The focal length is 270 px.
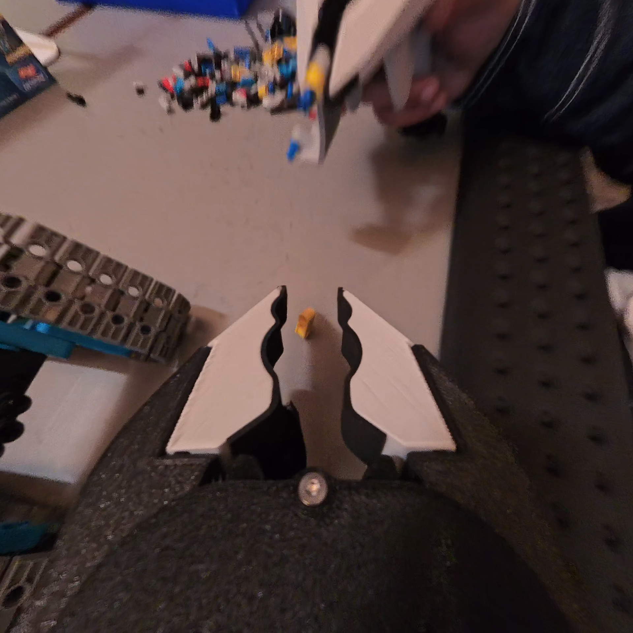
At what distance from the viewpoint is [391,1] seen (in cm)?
10.0

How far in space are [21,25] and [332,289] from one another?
1.776 feet

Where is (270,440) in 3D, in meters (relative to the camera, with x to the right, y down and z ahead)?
(-0.013, 0.034, 0.073)

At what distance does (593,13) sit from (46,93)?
0.485m

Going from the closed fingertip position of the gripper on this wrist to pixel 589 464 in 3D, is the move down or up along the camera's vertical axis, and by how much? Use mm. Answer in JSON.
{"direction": "down", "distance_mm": 87}

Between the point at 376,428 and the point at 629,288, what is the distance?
34.0 cm

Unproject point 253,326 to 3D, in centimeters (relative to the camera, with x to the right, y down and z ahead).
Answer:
(-2.5, 0.4, 10.3)

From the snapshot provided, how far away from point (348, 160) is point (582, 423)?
253 millimetres

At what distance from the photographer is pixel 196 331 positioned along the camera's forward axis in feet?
0.581

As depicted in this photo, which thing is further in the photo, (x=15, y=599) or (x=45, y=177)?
(x=45, y=177)

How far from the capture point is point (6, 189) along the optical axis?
0.225 m

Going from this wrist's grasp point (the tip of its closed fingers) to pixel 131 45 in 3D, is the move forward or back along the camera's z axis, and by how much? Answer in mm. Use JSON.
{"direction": "forward", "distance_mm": 169}

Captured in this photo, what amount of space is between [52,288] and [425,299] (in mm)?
203

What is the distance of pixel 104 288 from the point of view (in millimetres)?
125

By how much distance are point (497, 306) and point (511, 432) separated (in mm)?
73

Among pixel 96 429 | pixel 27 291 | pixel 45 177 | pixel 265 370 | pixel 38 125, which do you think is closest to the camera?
pixel 265 370

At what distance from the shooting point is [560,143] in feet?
0.770

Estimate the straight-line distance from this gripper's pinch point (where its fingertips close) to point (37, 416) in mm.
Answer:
177

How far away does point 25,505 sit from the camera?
133 mm

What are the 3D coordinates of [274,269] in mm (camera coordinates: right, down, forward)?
(-31, -35, 198)

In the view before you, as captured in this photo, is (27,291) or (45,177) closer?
(27,291)

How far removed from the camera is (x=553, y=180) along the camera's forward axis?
0.211 m

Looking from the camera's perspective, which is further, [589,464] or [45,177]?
[45,177]

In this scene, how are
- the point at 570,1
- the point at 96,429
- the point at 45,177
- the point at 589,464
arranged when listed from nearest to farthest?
the point at 589,464
the point at 96,429
the point at 570,1
the point at 45,177

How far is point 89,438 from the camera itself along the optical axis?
14.9cm

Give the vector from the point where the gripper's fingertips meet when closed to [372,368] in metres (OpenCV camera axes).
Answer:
(0.018, 0.031, -0.068)

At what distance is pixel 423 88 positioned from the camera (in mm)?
177
